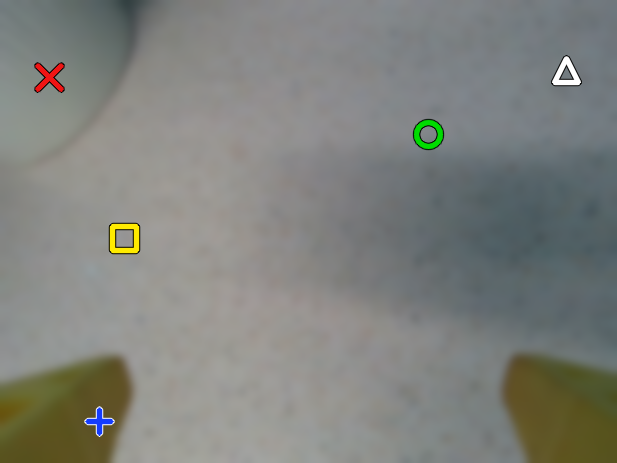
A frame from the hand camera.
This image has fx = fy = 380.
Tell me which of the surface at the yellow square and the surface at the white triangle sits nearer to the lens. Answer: surface at the white triangle
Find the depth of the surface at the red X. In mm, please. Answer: 318
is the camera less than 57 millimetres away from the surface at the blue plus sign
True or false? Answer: false
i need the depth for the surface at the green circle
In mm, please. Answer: 232
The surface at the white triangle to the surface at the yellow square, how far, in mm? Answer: 321
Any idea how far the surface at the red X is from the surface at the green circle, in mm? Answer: 316
